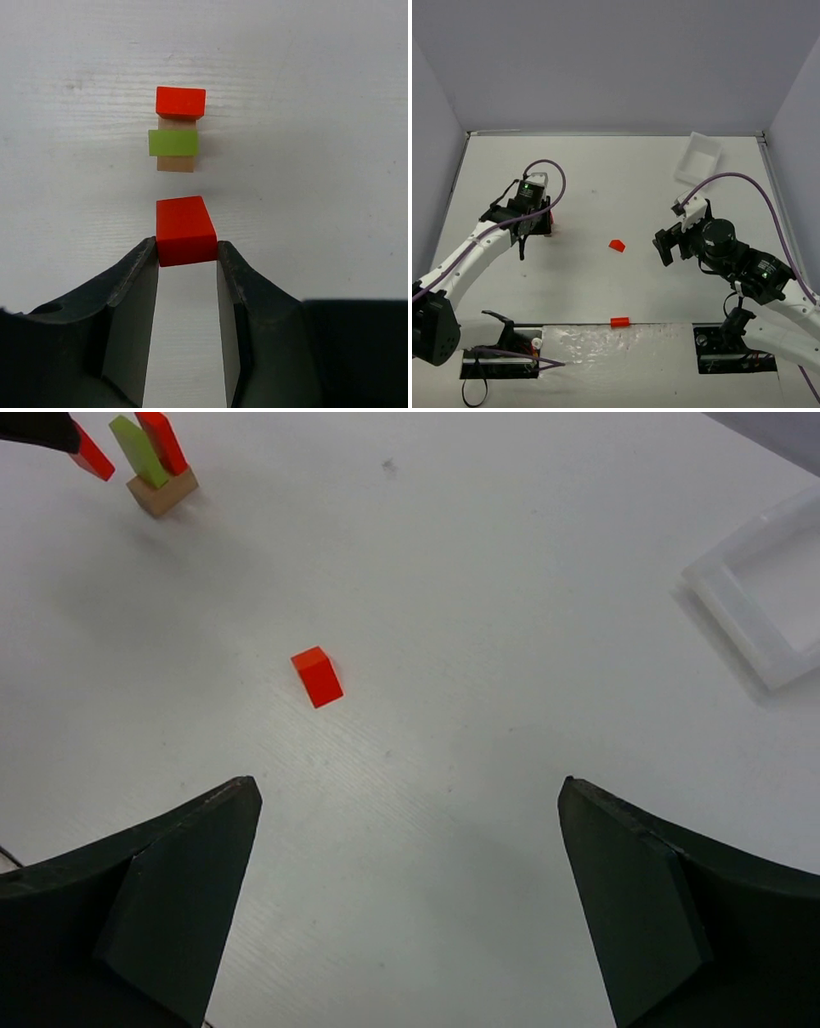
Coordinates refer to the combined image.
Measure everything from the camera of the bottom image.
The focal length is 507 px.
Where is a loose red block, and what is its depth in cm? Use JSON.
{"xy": [315, 677], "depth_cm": 38.4}
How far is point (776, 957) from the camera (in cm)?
6.0
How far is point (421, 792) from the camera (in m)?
0.378
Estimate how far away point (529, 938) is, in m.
0.352
